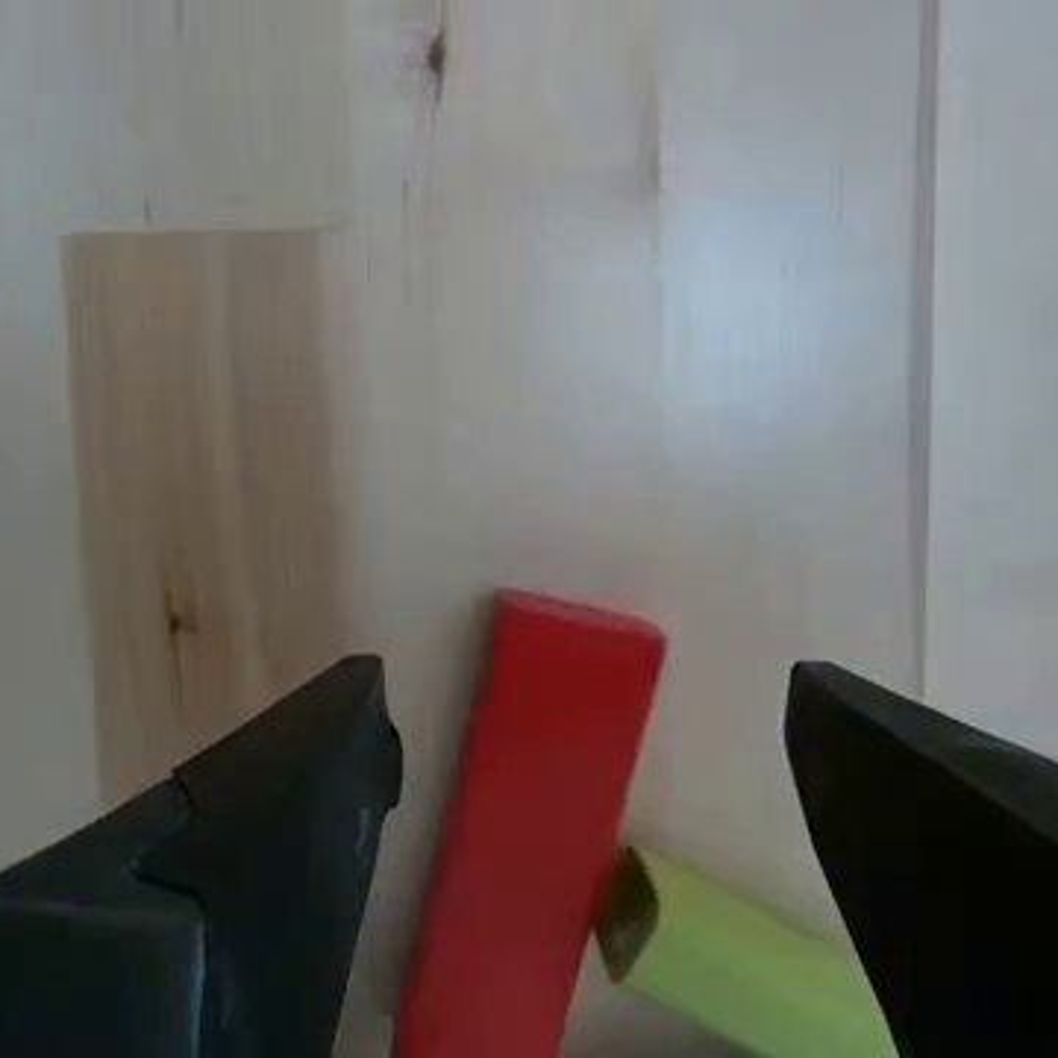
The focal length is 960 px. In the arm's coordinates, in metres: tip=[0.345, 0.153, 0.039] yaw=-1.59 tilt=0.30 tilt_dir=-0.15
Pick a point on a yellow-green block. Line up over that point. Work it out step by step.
Yellow-green block: at (745, 956)
Spot straight below the gripper: (577, 650)
Error right in the picture ≈ 0.023 m
Error up in the picture ≈ -0.043 m
Picture right, in the arm's axes = (cos(yaw), sin(yaw)) = (cos(-1.59), sin(-1.59)) = (-0.019, -1.000)
Picture up, in the arm's axes = (-sin(yaw), cos(yaw)) = (1.000, -0.019)
Move = error right × picture right + error up × picture up = 0.023 × (-0.019, -1.000) + (-0.043) × (1.000, -0.019) = (-0.043, -0.022) m
Goal = tip + move = (0.345, 0.153) + (-0.043, -0.022) = (0.302, 0.131) m
Distance to move = √((-0.043)² + (-0.022)²) = 0.048 m
Lined up already (within 0.02 m)? 0.048 ≥ 0.02, so no
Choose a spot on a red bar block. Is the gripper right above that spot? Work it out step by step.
Red bar block: at (539, 824)
Spot straight below the gripper: (577, 650)
Error right in the picture ≈ -0.006 m
Error up in the picture ≈ -0.025 m
Picture right, in the arm's axes = (cos(yaw), sin(yaw)) = (cos(-1.59), sin(-1.59)) = (-0.019, -1.000)
Picture up, in the arm's axes = (-sin(yaw), cos(yaw)) = (1.000, -0.019)
Move = error right × picture right + error up × picture up = -0.006 × (-0.019, -1.000) + (-0.025) × (1.000, -0.019) = (-0.025, 0.006) m
Goal = tip + move = (0.345, 0.153) + (-0.025, 0.006) = (0.320, 0.159) m
Distance to move = √((-0.025)² + 0.006²) = 0.026 m
Lined up (within 0.02 m)? 0.026 ≥ 0.02, so no
